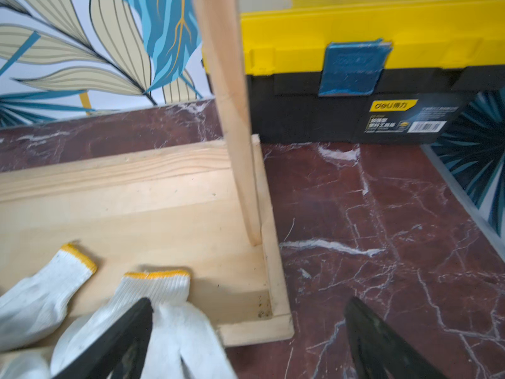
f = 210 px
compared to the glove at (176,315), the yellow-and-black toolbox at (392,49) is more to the right in this shot.
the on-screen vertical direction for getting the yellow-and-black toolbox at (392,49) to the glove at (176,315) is down
